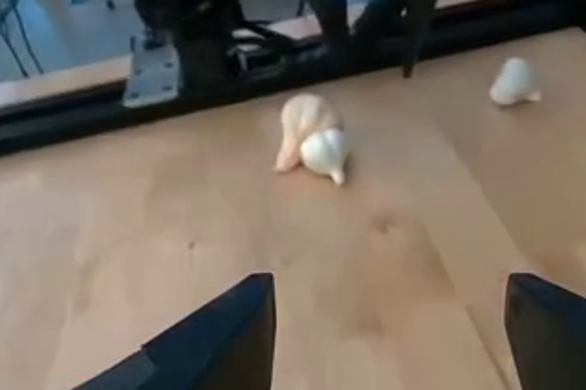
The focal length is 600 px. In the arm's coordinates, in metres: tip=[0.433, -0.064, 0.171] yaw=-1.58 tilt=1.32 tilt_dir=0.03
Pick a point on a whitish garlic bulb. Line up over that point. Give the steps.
Whitish garlic bulb: at (308, 112)
Where the gripper would land: below the image
Gap right in the image ≈ -0.053 m
Gap up in the image ≈ 0.328 m
Image right, in the arm's axes = (cos(yaw), sin(yaw)) = (cos(-1.58), sin(-1.58)) = (-0.009, -1.000)
Image up, in the arm's axes = (-sin(yaw), cos(yaw)) = (1.000, -0.009)
Move = gap right × image right + gap up × image up = -0.053 × (-0.009, -1.000) + 0.328 × (1.000, -0.009) = (0.328, 0.050) m
Goal = tip + move = (0.433, -0.064) + (0.328, 0.050) = (0.761, -0.014) m
Length of the move = √(0.328² + 0.050²) = 0.332 m
Lined up before moving (within 0.02 m)? 0.332 ≥ 0.02, so no
